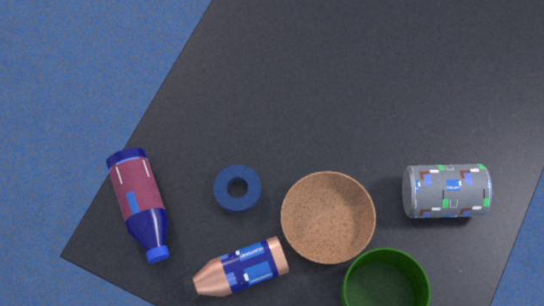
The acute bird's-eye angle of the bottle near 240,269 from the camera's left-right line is 20°.
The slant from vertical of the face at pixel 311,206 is 90°.
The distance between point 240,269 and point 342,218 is 0.173 m.
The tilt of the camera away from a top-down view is 19°.
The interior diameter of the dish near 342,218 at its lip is 0.129 m.
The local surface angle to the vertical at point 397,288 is 90°.
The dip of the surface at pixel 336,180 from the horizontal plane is 66°.
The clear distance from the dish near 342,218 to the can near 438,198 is 0.046 m.
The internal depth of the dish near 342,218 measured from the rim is 0.032 m.
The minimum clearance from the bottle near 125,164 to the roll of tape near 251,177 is 0.074 m.
